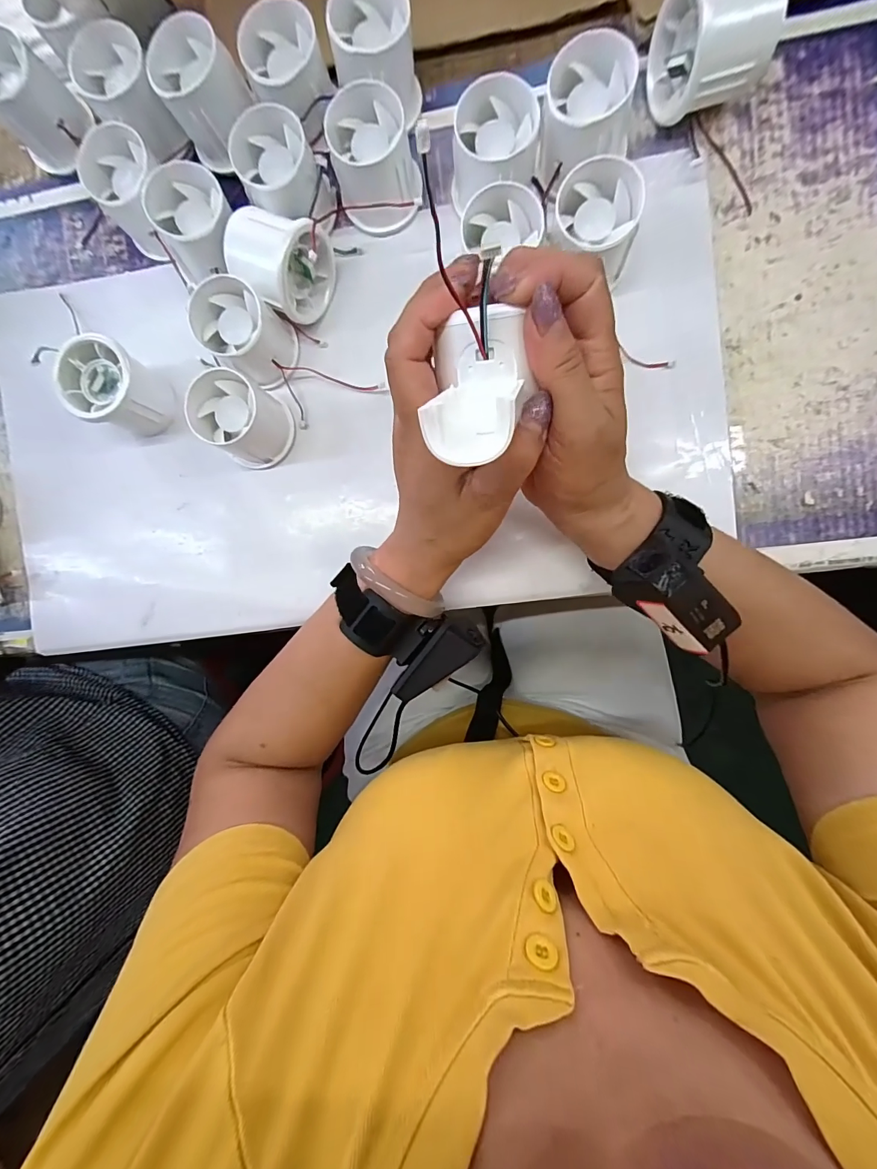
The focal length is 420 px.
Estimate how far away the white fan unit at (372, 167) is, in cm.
28.1
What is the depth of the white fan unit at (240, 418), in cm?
30.1
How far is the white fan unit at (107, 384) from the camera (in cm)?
30.8
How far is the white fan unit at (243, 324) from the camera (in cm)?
29.4
